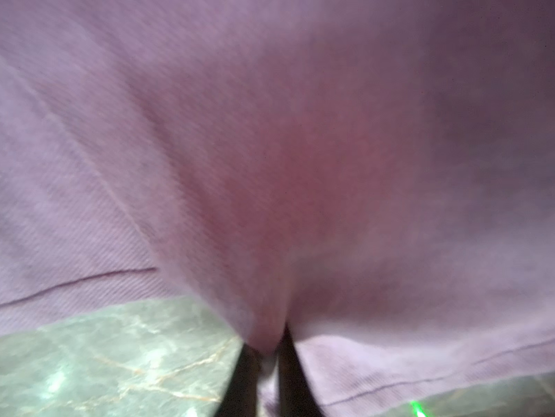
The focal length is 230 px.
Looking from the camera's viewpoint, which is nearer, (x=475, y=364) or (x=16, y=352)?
(x=16, y=352)

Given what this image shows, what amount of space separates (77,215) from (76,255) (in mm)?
13

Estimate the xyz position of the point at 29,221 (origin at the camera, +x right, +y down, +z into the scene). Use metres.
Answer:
(-0.072, 0.004, 0.064)

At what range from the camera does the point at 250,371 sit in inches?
2.71

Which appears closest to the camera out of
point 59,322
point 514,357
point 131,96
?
point 131,96

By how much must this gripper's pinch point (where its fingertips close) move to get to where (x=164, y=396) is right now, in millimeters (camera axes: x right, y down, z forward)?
(-46, 33, 13)

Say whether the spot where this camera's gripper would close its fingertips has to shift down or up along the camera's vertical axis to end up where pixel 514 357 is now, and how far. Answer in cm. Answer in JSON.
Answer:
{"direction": "down", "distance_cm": 2.3}

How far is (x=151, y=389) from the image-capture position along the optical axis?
105 mm

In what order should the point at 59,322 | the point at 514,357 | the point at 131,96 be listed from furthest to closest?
the point at 514,357
the point at 59,322
the point at 131,96

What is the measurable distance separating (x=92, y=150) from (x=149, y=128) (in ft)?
0.054

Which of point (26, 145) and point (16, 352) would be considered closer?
point (26, 145)

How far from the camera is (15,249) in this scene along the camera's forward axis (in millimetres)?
66

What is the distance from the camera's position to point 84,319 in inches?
3.33

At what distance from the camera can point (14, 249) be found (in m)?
0.066

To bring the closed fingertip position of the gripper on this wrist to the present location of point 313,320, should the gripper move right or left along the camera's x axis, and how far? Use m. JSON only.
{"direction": "right", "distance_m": 0.021}

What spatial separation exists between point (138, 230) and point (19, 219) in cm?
3.2

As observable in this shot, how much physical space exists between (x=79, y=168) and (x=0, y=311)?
59 mm

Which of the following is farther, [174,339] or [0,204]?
[174,339]

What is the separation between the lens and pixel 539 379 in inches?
5.84

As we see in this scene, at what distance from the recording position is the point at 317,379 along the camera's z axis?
0.397 ft

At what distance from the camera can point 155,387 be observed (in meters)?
0.105

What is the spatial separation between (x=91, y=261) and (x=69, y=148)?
0.108 feet

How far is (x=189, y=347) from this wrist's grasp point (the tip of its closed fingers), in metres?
0.031

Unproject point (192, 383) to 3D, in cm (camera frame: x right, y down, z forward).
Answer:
(-3.9, 7.4, 10.6)

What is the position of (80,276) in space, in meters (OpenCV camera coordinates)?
(-0.063, 0.020, 0.072)

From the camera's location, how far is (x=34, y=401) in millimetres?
102

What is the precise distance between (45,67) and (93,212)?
0.116ft
